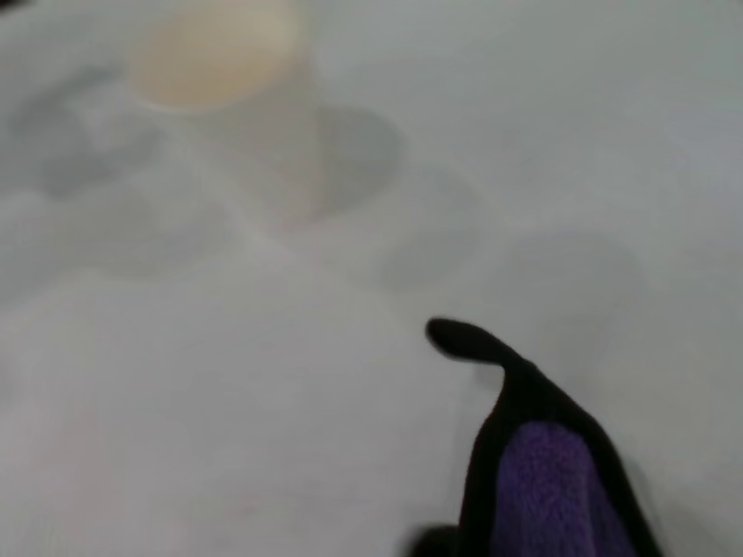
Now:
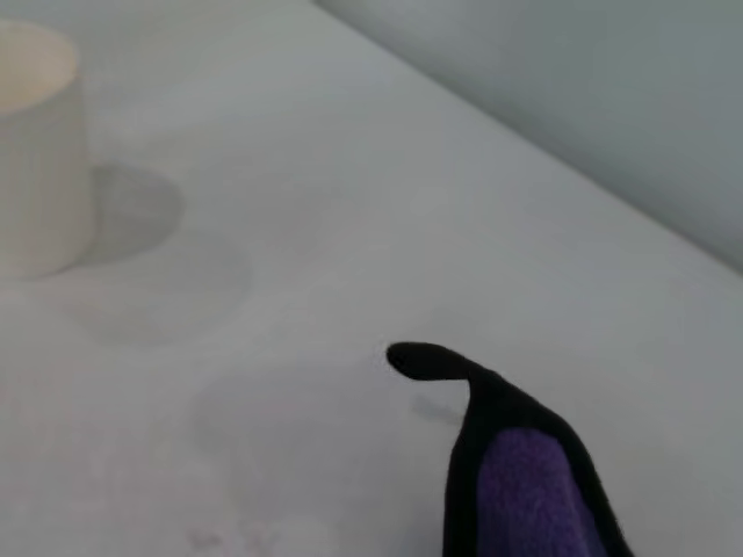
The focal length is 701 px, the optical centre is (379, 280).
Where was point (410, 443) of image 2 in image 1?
[698, 376]
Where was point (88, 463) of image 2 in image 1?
[386, 404]
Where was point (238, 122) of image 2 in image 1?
[453, 34]
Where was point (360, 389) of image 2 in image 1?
[634, 320]
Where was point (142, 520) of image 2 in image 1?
[445, 456]
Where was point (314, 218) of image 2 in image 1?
[551, 135]
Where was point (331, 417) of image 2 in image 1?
[608, 351]
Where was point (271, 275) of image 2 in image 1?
[518, 204]
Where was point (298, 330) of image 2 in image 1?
[557, 261]
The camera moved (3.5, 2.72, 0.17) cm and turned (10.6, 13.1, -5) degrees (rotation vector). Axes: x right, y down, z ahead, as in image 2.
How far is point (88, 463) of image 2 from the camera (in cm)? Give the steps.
Same point in image 1: (386, 404)
Lens distortion: small
Without the rotation = (386, 404) rotated by (-10.6, -13.1, 5) degrees = (201, 543)
Parallax in x = 201 - 88 = 113 px
Pixels from centre = 201 - 379 = -178 px
Depth = (focal length × move right - pixels from centre × move ahead) / parallax = (701 × 3.5 - (-178) × 0.17) / 113 = (2453.5 - (-30.26)) / 113 = 2483.76 / 113 = 22.0 cm
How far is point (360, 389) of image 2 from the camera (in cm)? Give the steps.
Same point in image 1: (634, 320)
Lens distortion: small
Without the rotation = (634, 320) rotated by (-10.6, -13.1, 5) degrees = (458, 463)
Parallax in x = 458 - 360 = 98 px
Pixels from centre = 458 - 379 = 79 px
Depth = (focal length × move right - pixels from centre × move ahead) / parallax = (701 × 3.5 - 79 × 0.17) / 98 = (2453.5 - 13.43) / 98 = 2440.07 / 98 = 24.9 cm
